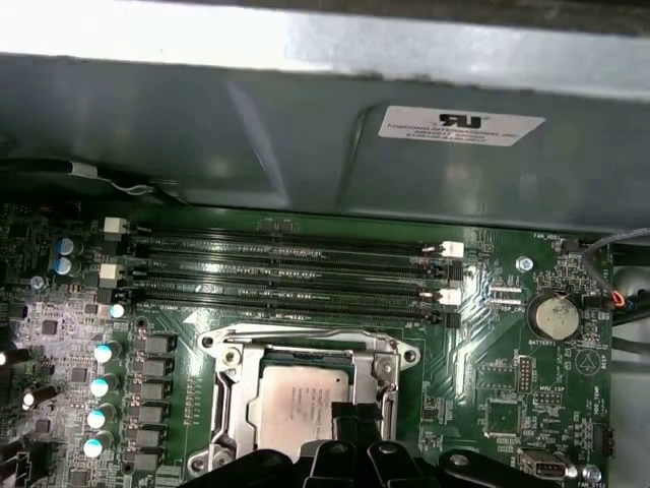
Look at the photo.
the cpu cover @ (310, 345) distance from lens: 7.2 inches
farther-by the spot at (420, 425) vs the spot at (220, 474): 3.8 inches
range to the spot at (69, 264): 7.1 inches
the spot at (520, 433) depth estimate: 7.3 inches
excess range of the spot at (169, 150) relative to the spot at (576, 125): 1.7 inches
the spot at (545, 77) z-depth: 1.7 inches
